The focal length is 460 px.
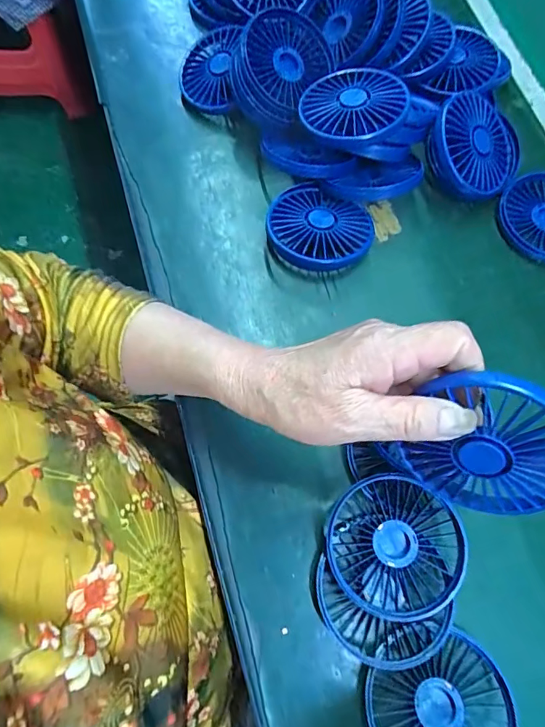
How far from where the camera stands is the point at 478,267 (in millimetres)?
400

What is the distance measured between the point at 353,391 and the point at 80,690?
0.174 metres

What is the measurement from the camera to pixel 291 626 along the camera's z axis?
12.15 inches

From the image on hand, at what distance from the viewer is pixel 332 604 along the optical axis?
314 mm

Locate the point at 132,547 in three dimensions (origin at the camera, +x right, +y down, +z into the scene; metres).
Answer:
(-0.072, 0.094, 0.237)

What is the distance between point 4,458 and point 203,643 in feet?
0.693

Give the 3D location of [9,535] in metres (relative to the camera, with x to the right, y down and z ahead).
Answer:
(-0.106, 0.069, 0.185)

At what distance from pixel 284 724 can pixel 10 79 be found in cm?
137.3

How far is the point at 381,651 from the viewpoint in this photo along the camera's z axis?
0.983ft

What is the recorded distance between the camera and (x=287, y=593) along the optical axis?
0.316 metres

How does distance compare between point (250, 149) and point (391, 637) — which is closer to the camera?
point (391, 637)

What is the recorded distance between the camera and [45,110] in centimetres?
118.8

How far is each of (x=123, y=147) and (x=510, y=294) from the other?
1.228 ft

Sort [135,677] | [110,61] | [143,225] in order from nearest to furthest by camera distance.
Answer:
1. [135,677]
2. [143,225]
3. [110,61]

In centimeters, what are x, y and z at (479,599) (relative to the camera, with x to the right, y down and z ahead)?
(14.6, 16.6, 32.7)

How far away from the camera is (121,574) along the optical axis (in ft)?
0.743

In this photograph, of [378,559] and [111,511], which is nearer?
[111,511]

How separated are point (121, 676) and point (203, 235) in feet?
1.025

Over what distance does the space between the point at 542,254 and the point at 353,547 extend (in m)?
0.302

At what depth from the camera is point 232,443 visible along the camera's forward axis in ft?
1.130

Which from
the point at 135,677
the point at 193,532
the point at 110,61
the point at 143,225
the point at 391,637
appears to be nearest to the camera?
the point at 135,677

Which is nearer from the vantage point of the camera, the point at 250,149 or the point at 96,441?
the point at 96,441

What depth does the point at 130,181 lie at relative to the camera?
0.414 m
